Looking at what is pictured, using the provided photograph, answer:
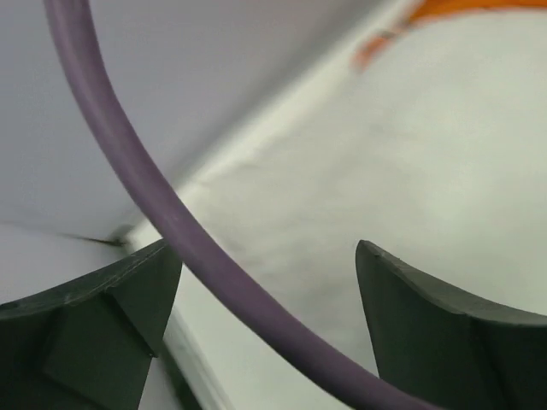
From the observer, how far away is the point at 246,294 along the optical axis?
60 mm

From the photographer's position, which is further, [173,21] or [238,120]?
[238,120]

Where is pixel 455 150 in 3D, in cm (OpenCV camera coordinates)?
(23.4, -7.2, 43.1)

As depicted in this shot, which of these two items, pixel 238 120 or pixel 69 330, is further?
pixel 238 120

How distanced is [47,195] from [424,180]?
505 millimetres

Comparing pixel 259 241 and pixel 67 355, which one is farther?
pixel 259 241

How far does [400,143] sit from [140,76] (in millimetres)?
351

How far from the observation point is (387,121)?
1.567 feet

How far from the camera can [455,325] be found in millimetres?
65

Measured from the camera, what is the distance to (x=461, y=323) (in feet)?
0.207

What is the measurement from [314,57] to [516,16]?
0.943 ft

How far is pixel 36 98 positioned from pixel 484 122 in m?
0.531

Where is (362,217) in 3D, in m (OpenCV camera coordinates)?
(0.119, 0.017, 0.465)

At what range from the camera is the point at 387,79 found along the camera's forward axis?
1.618 ft

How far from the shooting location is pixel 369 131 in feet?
1.595

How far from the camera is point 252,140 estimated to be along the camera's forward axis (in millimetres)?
558

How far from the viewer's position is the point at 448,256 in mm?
414

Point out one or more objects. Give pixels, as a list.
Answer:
- purple cable (174, 217)
